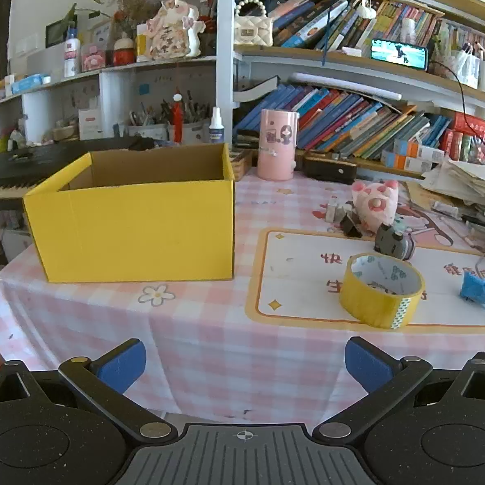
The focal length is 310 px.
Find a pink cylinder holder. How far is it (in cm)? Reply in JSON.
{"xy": [278, 144], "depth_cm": 62.8}
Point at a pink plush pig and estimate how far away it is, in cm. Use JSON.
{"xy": [376, 201], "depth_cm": 43.6}
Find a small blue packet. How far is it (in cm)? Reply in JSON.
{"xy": [475, 289], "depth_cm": 31.1}
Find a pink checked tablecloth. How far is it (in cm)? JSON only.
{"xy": [203, 324], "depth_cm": 29.0}
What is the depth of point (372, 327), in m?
0.289
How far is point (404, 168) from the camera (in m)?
0.733
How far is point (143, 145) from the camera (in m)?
0.778
